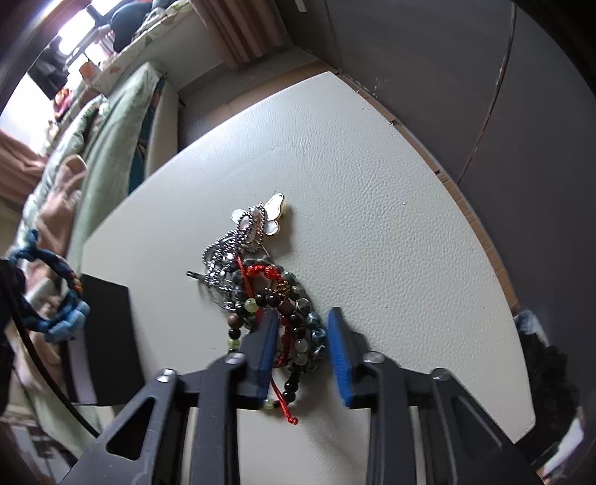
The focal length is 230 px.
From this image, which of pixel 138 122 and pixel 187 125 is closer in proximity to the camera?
pixel 138 122

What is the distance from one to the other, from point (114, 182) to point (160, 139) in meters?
0.413

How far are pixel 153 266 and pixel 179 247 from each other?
37mm

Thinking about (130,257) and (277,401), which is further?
(130,257)

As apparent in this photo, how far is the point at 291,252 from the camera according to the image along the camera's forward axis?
14.3 centimetres

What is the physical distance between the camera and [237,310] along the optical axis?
0.129 metres

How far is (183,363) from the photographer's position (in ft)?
0.476

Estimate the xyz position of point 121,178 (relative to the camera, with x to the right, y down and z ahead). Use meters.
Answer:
(-0.447, -0.195, 0.417)

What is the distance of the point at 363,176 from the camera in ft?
0.465

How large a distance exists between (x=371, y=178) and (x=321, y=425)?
15.7 cm

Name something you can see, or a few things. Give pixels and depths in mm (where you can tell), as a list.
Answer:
- butterfly charm [274,213]: 147 mm
- silver chain [223,257]
- red cord [247,283]

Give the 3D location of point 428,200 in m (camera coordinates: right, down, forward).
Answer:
(0.078, -0.034, 0.123)

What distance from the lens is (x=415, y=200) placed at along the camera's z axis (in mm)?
126

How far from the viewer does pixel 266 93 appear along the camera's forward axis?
90.2cm

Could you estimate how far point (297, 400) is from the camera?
117 mm

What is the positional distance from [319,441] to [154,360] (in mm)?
147

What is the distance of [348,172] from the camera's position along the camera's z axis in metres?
0.146

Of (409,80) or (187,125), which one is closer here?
(409,80)
